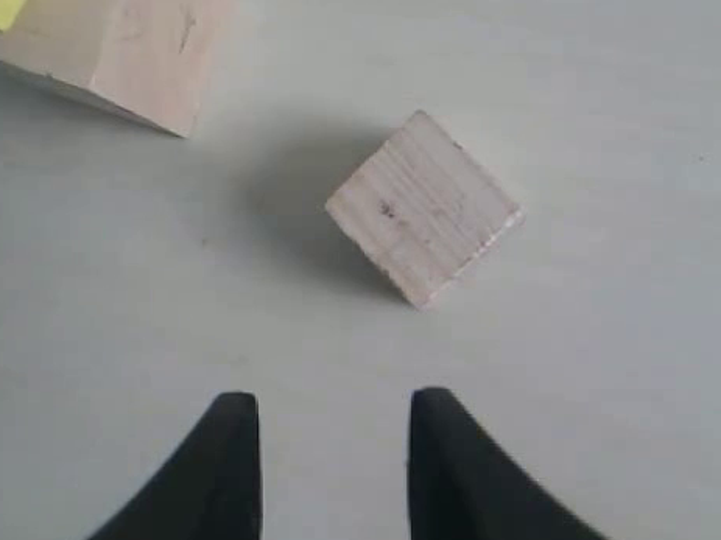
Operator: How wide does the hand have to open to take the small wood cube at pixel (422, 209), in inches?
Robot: Roughly 1.9 inches.
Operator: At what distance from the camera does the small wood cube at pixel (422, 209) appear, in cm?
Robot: 26.3 centimetres from the camera.
